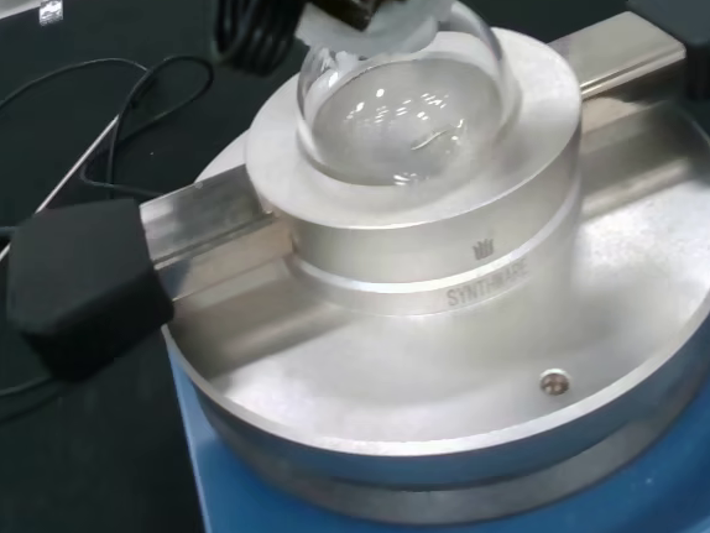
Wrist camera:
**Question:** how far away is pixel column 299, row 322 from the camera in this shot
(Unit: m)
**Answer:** 0.173 metres.

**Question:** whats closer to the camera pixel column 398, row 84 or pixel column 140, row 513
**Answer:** Pixel column 398, row 84.

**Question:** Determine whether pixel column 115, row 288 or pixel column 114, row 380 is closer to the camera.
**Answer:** Pixel column 115, row 288.

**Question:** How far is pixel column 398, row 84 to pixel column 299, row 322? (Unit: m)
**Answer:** 0.060 metres.

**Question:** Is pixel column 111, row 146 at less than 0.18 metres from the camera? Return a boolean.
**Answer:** False

